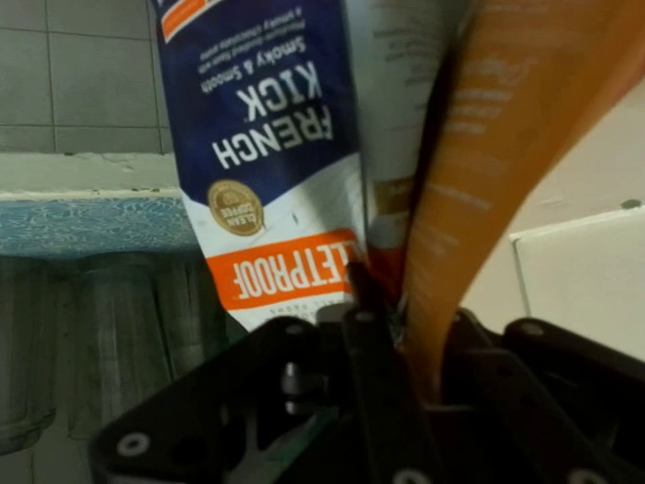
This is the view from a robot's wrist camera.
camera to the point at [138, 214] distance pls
11.0 in

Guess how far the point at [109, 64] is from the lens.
21.6 in

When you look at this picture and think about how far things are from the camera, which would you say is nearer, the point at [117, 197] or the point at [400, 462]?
the point at [400, 462]

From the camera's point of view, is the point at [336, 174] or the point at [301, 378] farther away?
the point at [336, 174]

